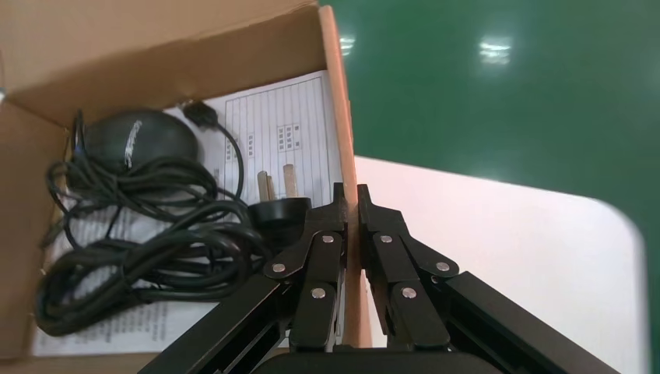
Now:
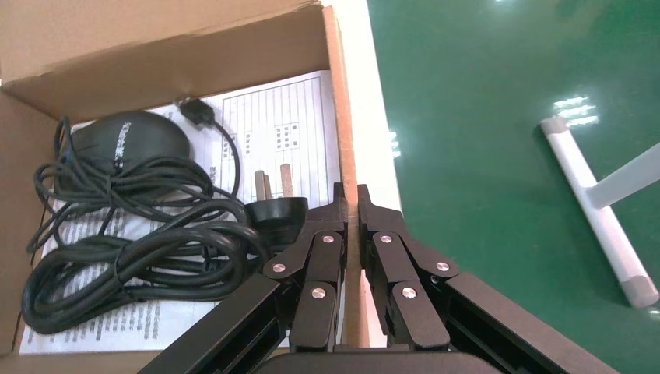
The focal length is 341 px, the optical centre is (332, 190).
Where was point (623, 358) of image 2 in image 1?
out of view
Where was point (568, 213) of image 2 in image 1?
out of view
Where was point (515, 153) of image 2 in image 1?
out of view
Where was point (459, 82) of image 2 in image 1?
[629, 206]
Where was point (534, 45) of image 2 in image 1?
out of view
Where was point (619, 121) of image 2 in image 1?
out of view
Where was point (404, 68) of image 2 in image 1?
[570, 171]
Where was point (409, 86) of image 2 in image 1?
[571, 192]
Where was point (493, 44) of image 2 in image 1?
out of view
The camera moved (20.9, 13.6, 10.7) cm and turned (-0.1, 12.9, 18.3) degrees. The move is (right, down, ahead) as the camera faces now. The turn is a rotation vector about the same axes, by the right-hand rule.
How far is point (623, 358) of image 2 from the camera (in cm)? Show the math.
Match in image 1: out of view, so can't triangulate
Depth ~ 75.0 cm
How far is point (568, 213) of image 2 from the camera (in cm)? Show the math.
Match in image 1: out of view, so can't triangulate
Depth ~ 86.8 cm
